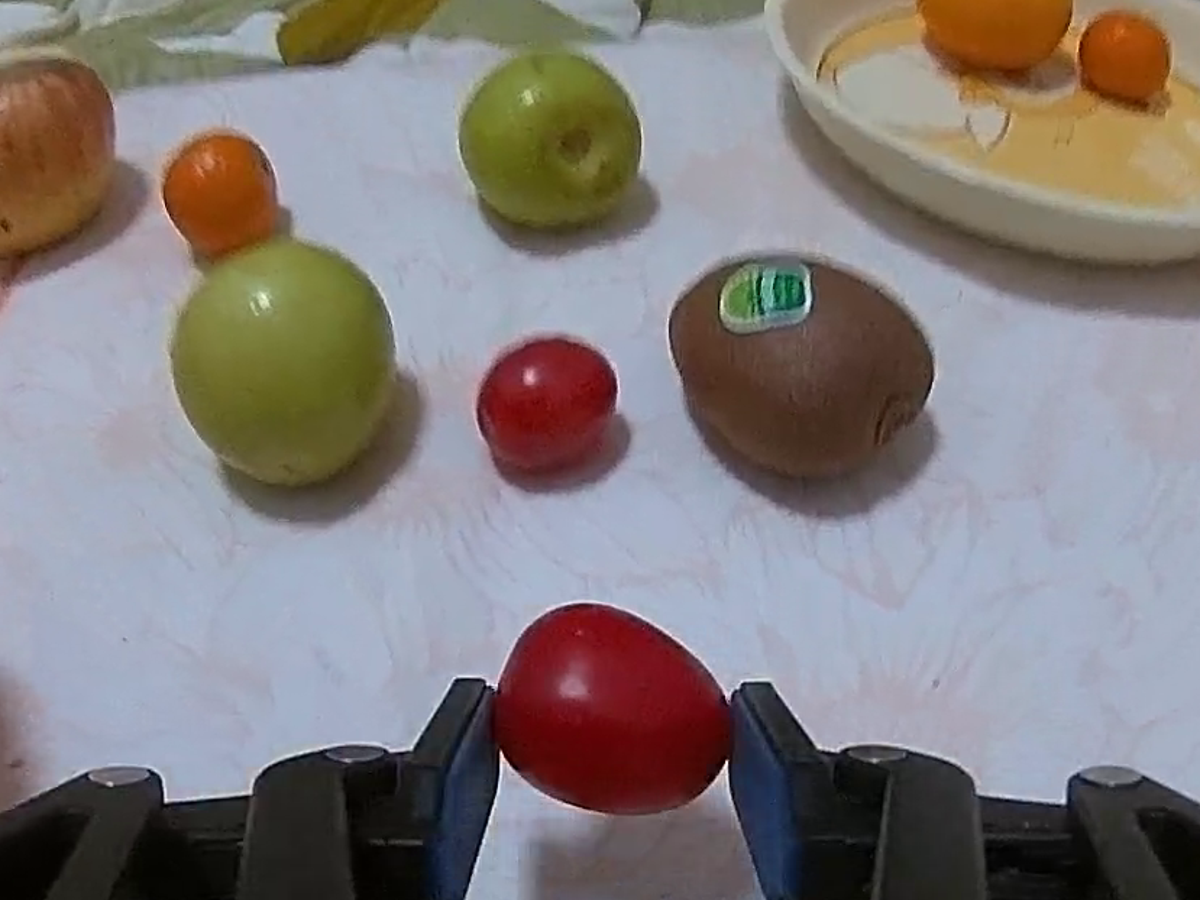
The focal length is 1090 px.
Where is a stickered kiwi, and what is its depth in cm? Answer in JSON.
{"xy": [802, 372], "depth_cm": 22.8}
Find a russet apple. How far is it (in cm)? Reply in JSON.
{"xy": [13, 152], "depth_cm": 28.9}
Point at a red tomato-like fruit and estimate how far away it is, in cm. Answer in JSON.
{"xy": [614, 712], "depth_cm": 13.3}
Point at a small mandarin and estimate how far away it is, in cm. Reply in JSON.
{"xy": [219, 191], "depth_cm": 29.9}
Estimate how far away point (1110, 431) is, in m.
0.258
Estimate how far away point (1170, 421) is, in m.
0.259
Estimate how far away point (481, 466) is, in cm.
25.7
